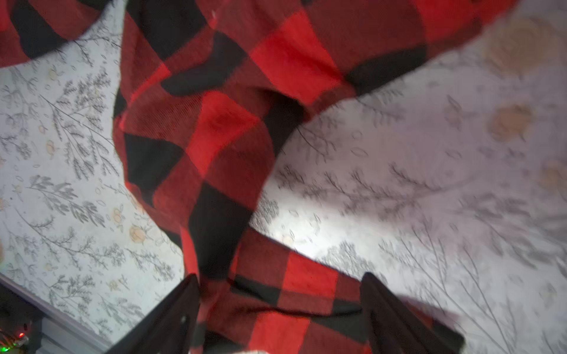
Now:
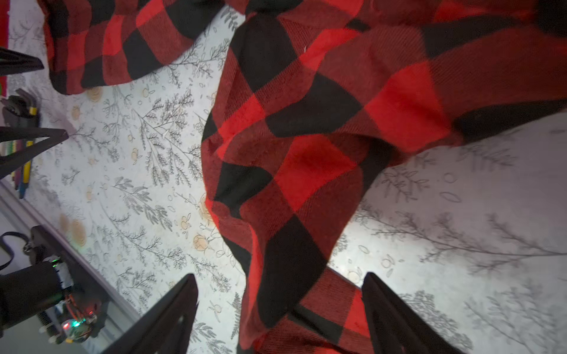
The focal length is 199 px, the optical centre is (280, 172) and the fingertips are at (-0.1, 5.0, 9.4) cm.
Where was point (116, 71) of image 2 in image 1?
[8, 49]
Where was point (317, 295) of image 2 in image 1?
[256, 263]
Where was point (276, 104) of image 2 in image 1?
[181, 68]
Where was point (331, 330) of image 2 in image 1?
[271, 294]
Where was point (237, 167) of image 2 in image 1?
[144, 140]
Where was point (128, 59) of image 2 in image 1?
[20, 33]
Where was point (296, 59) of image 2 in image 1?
[206, 25]
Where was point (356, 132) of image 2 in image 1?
[247, 83]
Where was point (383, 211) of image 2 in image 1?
[307, 173]
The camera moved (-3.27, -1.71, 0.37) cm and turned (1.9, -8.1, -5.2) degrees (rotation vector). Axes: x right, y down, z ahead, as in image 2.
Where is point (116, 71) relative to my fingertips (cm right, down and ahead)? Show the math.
In image 1: (8, 49)
Lens distortion: small
Corrected for the turn = (8, 49) rotated by (-1.9, 8.1, 5.2) degrees = (89, 57)
Shift in x = 89 - 116 = -27 px
Pixels from centre = 89 - 280 = -191 px
Depth = (focal length × move right - pixels from centre × move ahead) / shift = (199 × (-3.27) - (-191) × 0.37) / (-27) = (-650.73 - (-70.67)) / (-27) = -580.06 / (-27) = 21.5 cm
Right of the camera ≈ -17.8 cm
Down from the camera ≈ -10.2 cm
Offset = (right, down, depth) - fingertips = (-17.8, -10.2, 21.5) - (-0.1, 5.0, 9.4) = (-17.7, -15.2, 12.1) cm
Between the fingers? no
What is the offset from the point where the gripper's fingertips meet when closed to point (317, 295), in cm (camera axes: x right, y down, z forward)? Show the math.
In image 1: (256, 263)
Lens distortion: small
Corrected for the turn = (256, 263) rotated by (-1.9, 8.1, 5.2) degrees = (276, 269)
Shift in x = 276 - 317 = -41 px
Pixels from centre = 276 - 280 = -4 px
Depth = (focal length × move right - pixels from centre × move ahead) / shift = (199 × (-3.27) - (-4) × 0.37) / (-41) = (-650.73 - (-1.48)) / (-41) = -649.25 / (-41) = 15.8 cm
Right of the camera ≈ 3.0 cm
Down from the camera ≈ 9.1 cm
Offset = (right, down, depth) - fingertips = (3.0, 9.1, 15.8) - (-0.1, 5.0, 9.4) = (3.1, 4.1, 6.4) cm
Between the fingers? no
